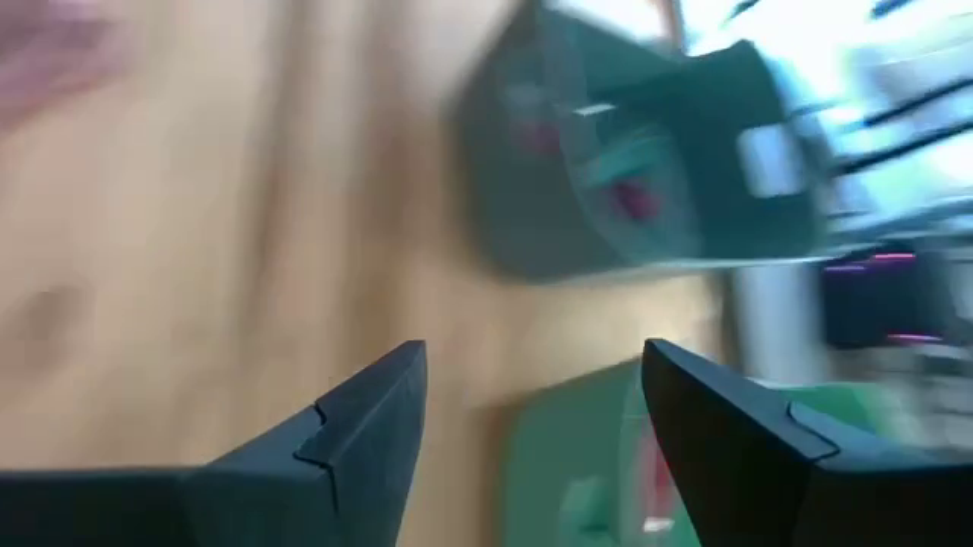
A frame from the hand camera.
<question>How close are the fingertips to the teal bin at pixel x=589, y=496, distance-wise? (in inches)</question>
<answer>4.8 inches</answer>
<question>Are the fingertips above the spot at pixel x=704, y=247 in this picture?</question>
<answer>no</answer>
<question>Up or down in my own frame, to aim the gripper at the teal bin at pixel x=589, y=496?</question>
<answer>down</answer>
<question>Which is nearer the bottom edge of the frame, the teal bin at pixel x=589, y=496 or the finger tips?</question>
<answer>the teal bin at pixel x=589, y=496</answer>
